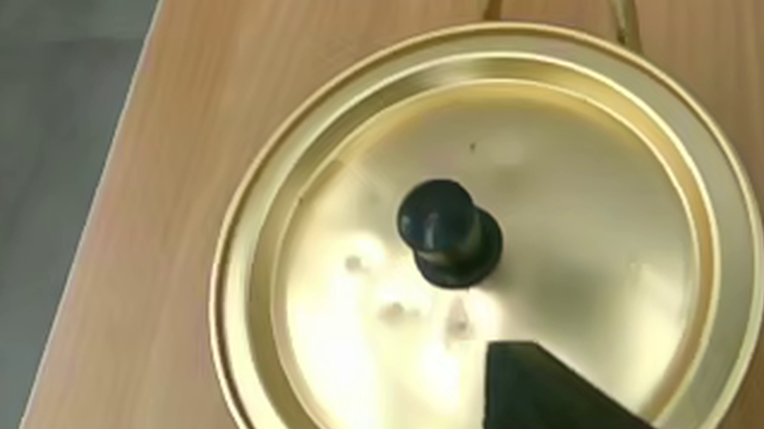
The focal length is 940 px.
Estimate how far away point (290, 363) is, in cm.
28.8
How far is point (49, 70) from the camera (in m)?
1.576
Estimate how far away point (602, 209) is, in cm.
27.2
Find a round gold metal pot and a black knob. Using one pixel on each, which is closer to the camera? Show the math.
Round gold metal pot: at (501, 178), depth ~ 28.8 cm
Black knob: at (453, 238), depth ~ 25.2 cm
Compare the depths: 25.2 < 28.8
Closer: black knob
